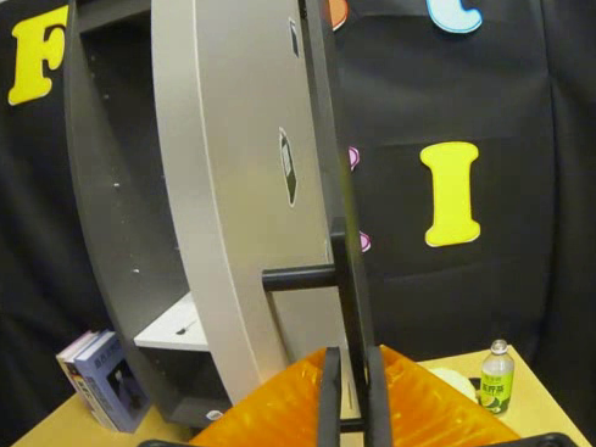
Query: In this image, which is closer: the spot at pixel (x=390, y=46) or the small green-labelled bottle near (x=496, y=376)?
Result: The small green-labelled bottle near (x=496, y=376)
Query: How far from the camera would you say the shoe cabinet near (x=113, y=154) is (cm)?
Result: About 17.3 cm
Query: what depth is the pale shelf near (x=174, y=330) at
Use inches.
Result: About 7.1 in
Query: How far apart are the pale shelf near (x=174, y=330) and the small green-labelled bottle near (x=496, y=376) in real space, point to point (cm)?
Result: About 16.5 cm
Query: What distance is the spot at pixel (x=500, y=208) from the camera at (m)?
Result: About 0.295 m
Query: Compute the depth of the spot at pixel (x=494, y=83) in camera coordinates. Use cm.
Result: About 27.1 cm
